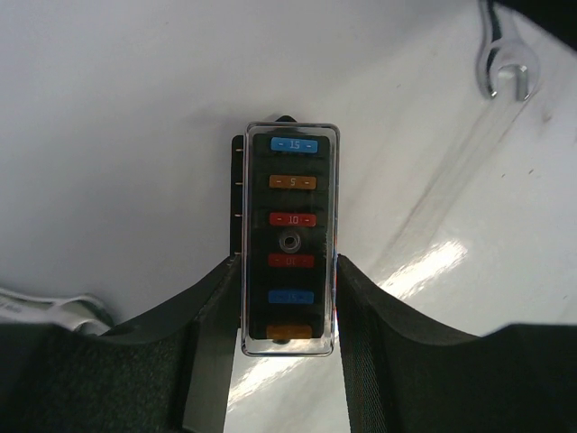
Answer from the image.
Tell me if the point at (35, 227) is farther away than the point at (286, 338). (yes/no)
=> yes
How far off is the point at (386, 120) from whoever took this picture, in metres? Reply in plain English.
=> The camera is 0.186 m from the point at (386, 120).
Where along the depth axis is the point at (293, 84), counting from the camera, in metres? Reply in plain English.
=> Looks like 0.179 m.
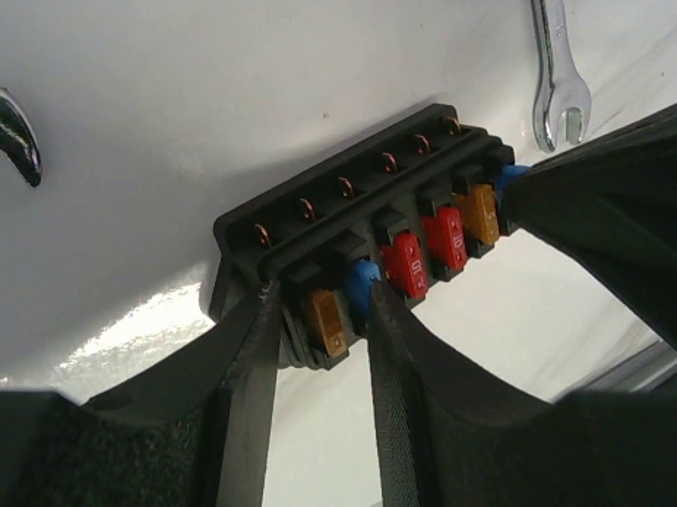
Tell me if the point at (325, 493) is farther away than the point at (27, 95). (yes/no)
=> yes
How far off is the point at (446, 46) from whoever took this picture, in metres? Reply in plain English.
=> The camera is 0.197 m from the point at (446, 46).
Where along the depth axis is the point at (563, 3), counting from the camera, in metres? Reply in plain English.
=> Looks like 0.230 m.
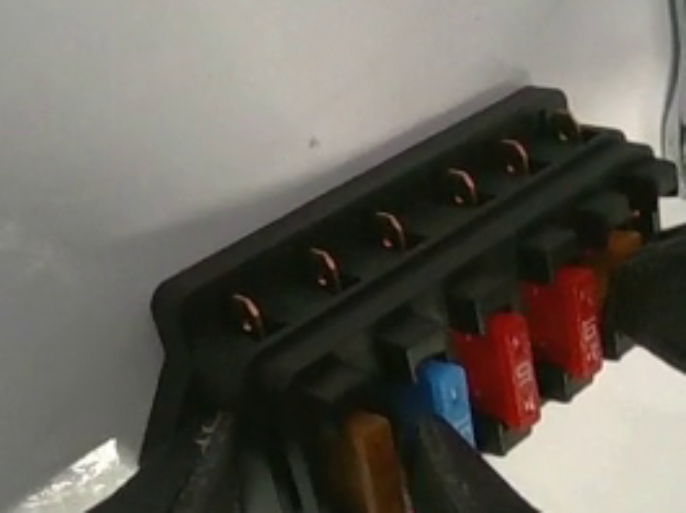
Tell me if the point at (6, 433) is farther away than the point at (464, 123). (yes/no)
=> no
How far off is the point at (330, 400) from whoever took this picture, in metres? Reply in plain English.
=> The camera is 0.139 m from the point at (330, 400).
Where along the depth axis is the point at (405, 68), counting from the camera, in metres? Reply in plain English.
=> Looks like 0.180 m.
